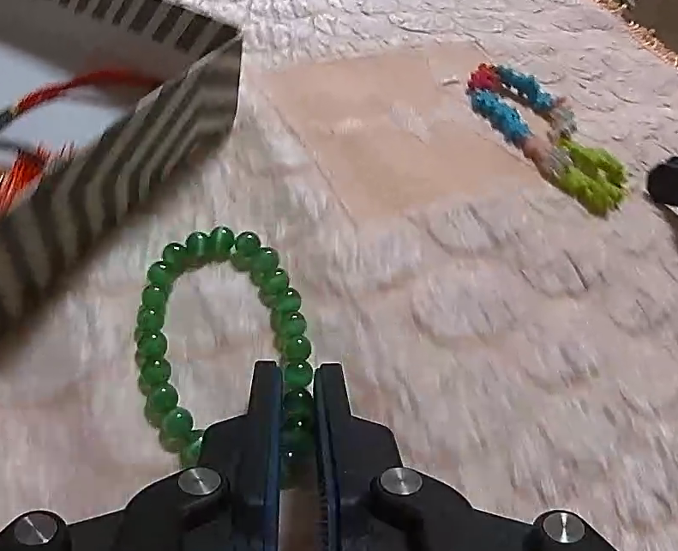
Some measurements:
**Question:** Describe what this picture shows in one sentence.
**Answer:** A black gripper is closing around a green beaded bracelet on a pale textured cloth, with a multicoloured bracelet and a striped box nearby.

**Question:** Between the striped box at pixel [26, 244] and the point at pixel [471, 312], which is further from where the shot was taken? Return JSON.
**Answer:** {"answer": "point at pixel [471, 312]"}

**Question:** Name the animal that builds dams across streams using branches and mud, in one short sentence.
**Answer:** The beaver builds dams across streams.

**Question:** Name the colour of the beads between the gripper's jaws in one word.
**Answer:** Green

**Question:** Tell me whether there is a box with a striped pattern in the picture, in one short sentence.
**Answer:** Yes, there is a box with a striped pattern.

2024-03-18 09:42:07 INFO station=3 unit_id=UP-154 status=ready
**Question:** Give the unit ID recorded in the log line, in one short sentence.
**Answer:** The unit ID is UP-154.

